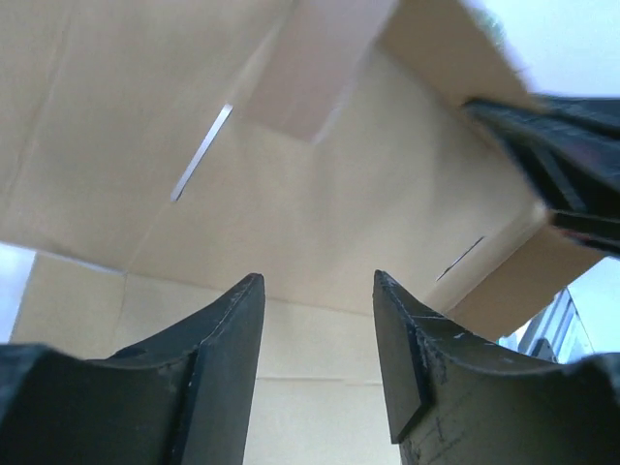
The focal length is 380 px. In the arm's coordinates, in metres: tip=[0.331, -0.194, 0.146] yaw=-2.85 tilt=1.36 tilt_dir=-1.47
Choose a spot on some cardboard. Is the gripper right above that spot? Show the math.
Cardboard: at (117, 89)
Spot straight below the gripper: (185, 327)
Gap right in the picture ≈ -0.080 m
Gap up in the picture ≈ 0.081 m
Picture right, in the arm's axes = (cos(yaw), sin(yaw)) = (cos(-2.85), sin(-2.85)) = (-0.958, -0.287)
Picture up, in the arm's axes = (-sin(yaw), cos(yaw)) = (0.287, -0.958)
Move = gap right · picture right + gap up · picture up = -0.080 · (-0.958, -0.287) + 0.081 · (0.287, -0.958) = (0.100, -0.055) m
Goal = tip + move = (0.331, -0.194) + (0.100, -0.055) = (0.431, -0.249) m
Length of the move = √(0.100² + (-0.055)²) = 0.114 m
Lined up (within 0.02 m)? 0.114 ≥ 0.02, so no
